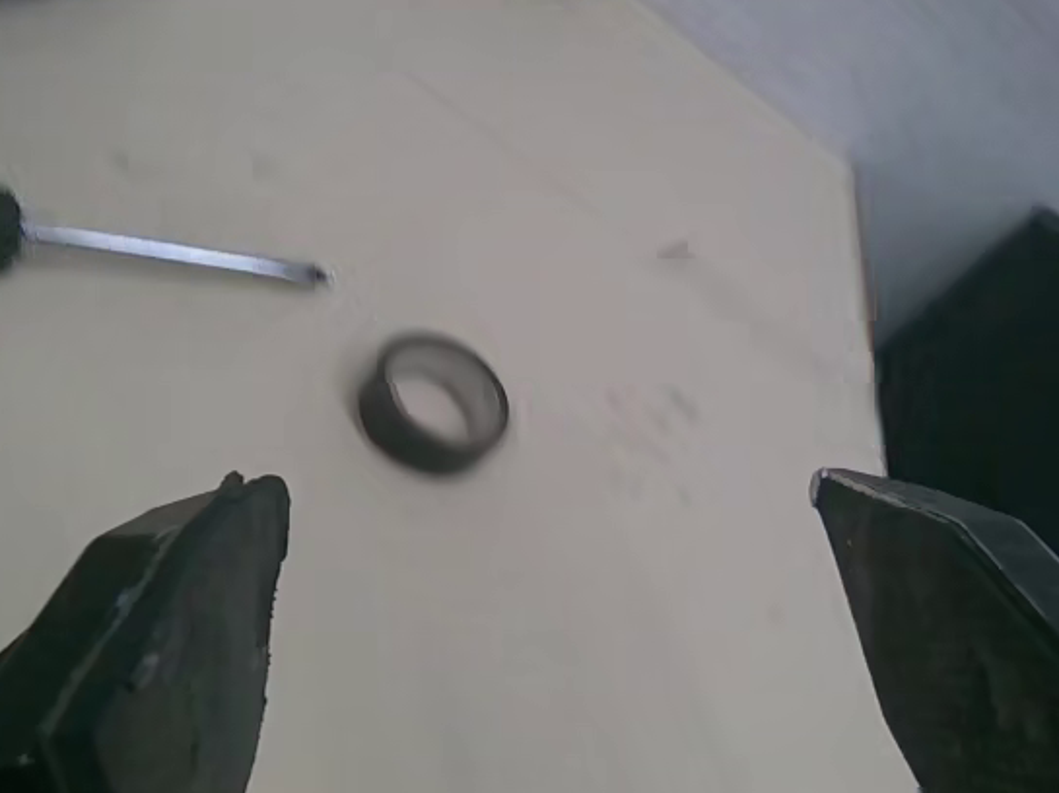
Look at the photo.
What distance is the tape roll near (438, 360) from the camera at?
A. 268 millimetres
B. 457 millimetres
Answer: A
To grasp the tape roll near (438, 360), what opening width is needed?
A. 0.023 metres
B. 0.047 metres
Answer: B
